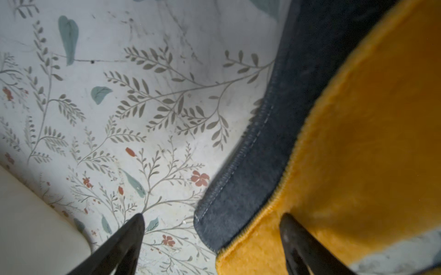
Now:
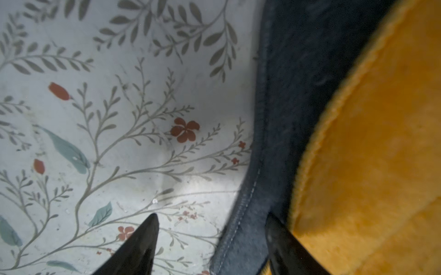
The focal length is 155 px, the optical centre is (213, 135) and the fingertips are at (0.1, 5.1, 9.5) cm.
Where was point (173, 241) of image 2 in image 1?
[198, 254]
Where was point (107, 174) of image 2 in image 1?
[155, 200]
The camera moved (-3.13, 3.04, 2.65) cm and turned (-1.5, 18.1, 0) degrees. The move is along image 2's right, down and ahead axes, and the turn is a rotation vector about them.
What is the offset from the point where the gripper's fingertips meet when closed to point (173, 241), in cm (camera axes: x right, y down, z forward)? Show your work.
Same point in image 1: (198, 254)
Lens distortion: small
Without the rotation = (198, 254) rotated by (1.5, -18.1, 0) degrees = (146, 257)
Shift in x = 146 - 173 = -27 px
Pixels from centre = 146 - 213 = -67 px
Depth = (focal length * move right - pixels from centre * move ahead) / shift = (155 * (-3.13) - (-67) * 2.65) / (-27) = (-485.15 - (-177.55)) / (-27) = -307.6 / (-27) = 11.4 cm
Right of the camera ~ -3.0 cm
Down from the camera ~ 7.4 cm
From the fingertips = (right, down, depth) - fingertips = (-3.0, 7.4, 11.4) - (0.1, 5.1, 9.5) = (-3.1, 2.3, 1.9) cm
Between the fingers? no
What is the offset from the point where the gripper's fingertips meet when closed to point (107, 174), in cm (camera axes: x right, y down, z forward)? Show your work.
Same point in image 1: (155, 200)
Lens distortion: small, but non-square pixels can throw off triangulation
Depth ~ 9.5 cm
Right of the camera = (x - centre x) * depth / focal length = (107 - 213) * 9.5 / 155 = -6.5 cm
Down from the camera = (y - centre y) * depth / focal length = (174 - 135) * 9.5 / 155 = 2.4 cm
From the fingertips = (right, down, depth) - fingertips = (-6.5, 2.4, 9.5) - (0.1, 5.1, 9.5) = (-6.6, -2.7, 0.0) cm
Between the fingers? no
